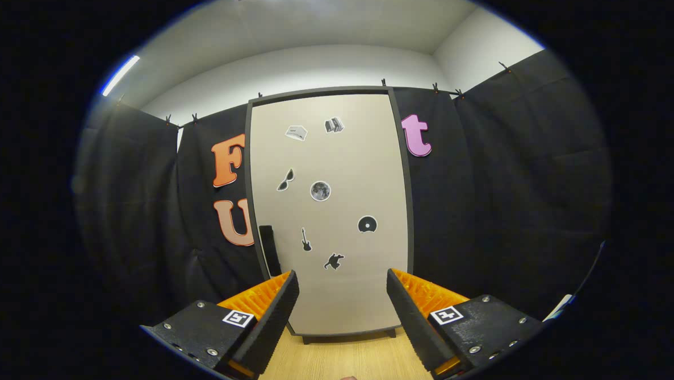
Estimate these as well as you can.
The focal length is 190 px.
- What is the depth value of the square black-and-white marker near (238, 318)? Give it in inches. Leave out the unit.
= 2.3
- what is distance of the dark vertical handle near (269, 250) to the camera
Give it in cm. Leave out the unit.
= 37.4
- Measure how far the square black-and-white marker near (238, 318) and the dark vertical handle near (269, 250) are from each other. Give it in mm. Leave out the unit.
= 340
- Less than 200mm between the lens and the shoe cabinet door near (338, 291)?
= nope
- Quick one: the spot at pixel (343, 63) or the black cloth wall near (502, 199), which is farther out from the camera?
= spot at pixel (343, 63)
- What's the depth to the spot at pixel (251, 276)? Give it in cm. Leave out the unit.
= 85.4
